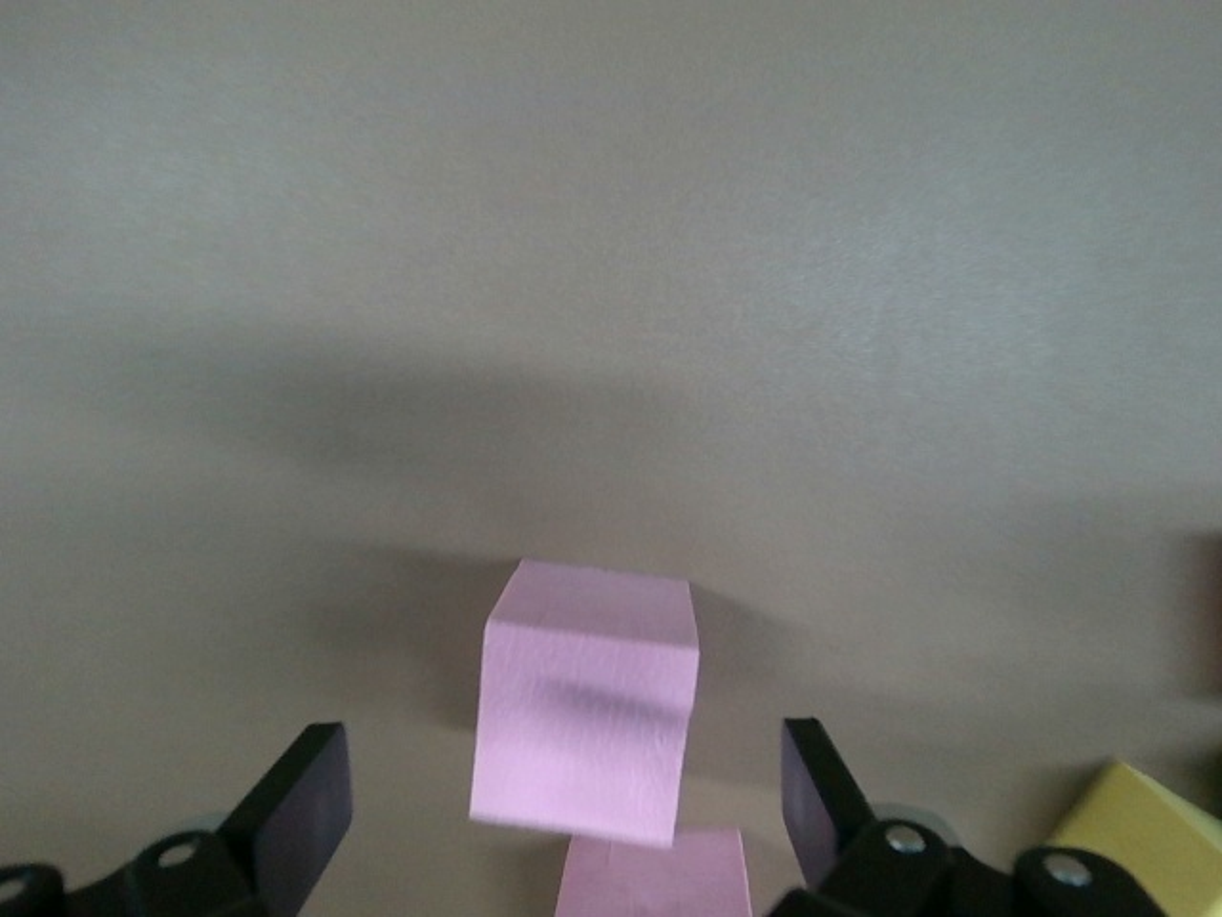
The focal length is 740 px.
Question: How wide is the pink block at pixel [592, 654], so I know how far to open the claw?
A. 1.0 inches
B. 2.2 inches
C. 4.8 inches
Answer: B

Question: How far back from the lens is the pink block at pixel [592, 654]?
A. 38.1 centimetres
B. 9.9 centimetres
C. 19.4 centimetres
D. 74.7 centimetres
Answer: C

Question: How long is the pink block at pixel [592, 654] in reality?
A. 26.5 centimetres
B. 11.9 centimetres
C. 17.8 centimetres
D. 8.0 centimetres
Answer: D

